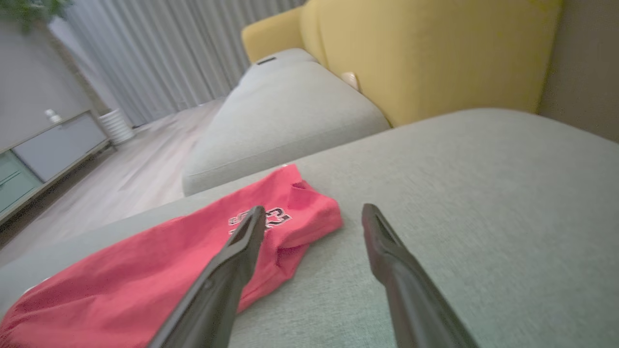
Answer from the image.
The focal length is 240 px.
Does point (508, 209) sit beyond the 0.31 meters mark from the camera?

no

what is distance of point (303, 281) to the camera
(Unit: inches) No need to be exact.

8

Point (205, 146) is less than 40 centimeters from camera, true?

no

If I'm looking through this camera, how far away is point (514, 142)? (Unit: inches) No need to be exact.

11

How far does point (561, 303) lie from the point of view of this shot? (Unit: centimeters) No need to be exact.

14

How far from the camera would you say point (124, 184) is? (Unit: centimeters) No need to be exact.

167

